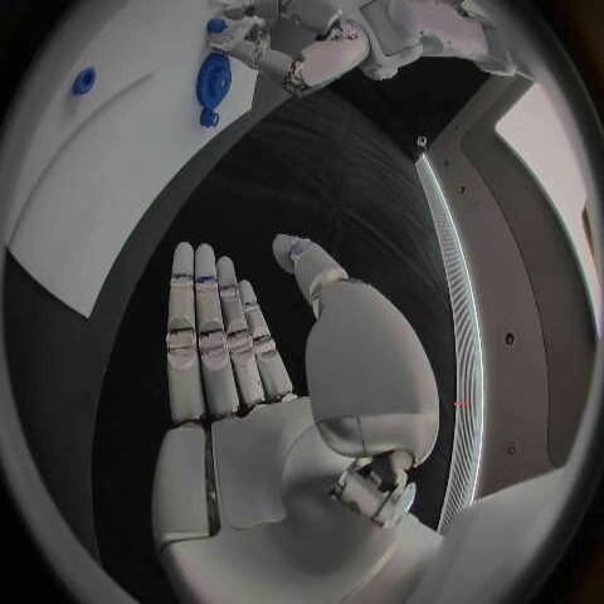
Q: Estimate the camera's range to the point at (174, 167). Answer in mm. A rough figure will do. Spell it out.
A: one hundred forty-eight millimetres
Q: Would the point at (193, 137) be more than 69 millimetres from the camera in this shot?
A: yes
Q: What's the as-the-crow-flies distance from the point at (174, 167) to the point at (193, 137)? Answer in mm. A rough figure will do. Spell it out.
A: forty-two millimetres
